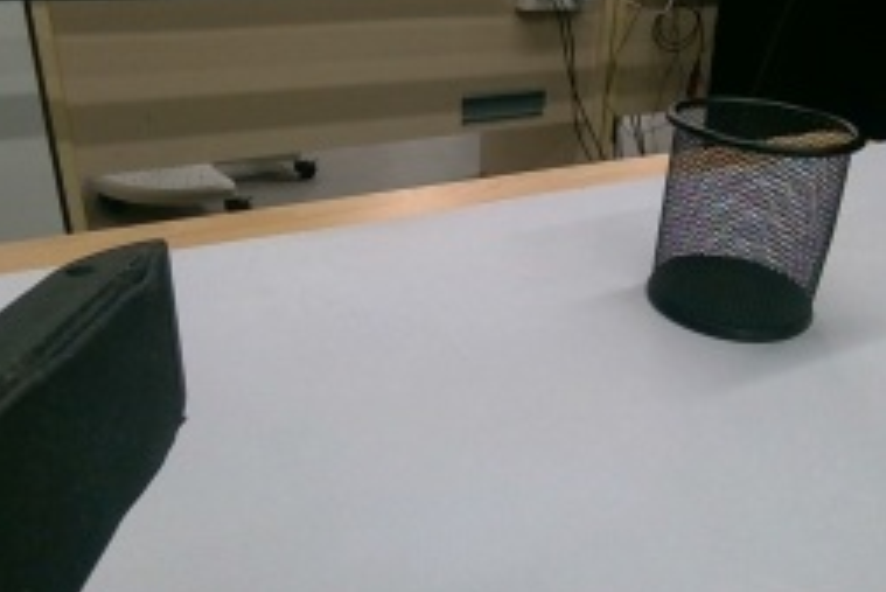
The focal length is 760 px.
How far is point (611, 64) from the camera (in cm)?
177.5
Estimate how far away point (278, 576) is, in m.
0.228
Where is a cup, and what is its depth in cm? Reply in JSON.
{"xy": [761, 152], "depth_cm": 32.4}
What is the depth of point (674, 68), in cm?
185.9
